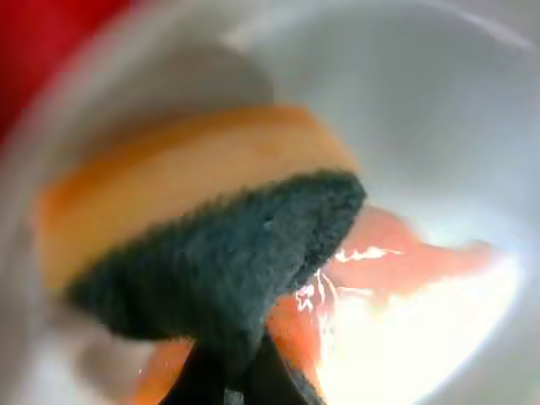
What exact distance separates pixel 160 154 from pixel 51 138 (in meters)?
0.022

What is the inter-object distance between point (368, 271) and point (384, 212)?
0.019 m

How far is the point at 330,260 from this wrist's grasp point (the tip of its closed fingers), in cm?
3.3

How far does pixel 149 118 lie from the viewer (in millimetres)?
77

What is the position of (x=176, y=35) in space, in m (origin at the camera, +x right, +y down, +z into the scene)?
(-0.019, -0.034, 0.072)

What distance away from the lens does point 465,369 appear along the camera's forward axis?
14.2cm

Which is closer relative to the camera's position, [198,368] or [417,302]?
[198,368]

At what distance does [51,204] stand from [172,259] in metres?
0.029

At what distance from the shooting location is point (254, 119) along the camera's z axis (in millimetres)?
83

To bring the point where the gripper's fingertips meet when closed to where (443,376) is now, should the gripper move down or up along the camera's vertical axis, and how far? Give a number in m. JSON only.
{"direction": "down", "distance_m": 0.031}

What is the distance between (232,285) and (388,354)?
7.7cm

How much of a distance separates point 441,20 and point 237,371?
91 mm

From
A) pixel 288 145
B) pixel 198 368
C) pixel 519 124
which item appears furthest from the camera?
pixel 519 124

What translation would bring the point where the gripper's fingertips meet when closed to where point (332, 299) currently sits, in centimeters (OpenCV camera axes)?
(2.8, -0.5, 1.6)

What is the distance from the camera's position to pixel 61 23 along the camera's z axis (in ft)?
0.222

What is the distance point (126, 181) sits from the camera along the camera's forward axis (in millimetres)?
76

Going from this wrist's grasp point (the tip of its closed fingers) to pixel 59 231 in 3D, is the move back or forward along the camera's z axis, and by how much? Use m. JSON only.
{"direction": "back", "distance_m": 0.018}

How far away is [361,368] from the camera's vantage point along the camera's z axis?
0.126 metres

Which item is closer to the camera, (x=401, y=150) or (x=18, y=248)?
(x=18, y=248)

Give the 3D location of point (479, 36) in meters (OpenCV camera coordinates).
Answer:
(0.051, -0.040, 0.093)

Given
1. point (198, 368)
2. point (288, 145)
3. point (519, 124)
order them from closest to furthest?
1. point (198, 368)
2. point (288, 145)
3. point (519, 124)

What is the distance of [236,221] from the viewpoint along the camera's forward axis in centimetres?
8.1

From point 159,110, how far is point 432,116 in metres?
0.069

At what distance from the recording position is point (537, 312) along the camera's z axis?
13.9 centimetres

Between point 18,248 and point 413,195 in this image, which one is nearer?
point 18,248

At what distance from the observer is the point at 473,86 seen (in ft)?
0.322

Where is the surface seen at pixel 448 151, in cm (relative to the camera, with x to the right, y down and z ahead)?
(4.8, -1.4, 10.4)
